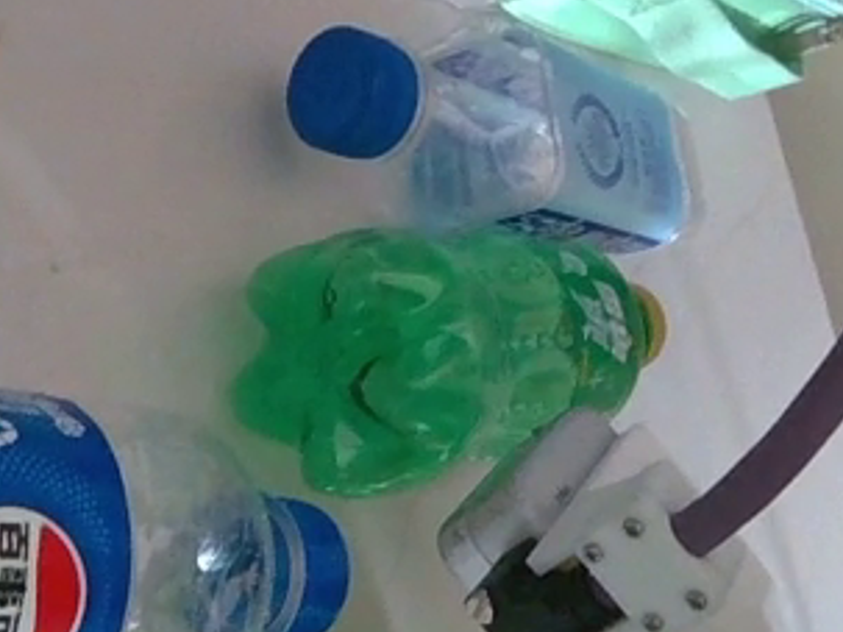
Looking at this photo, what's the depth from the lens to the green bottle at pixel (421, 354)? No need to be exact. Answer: 24 centimeters.
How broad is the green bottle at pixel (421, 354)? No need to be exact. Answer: 5 centimeters.
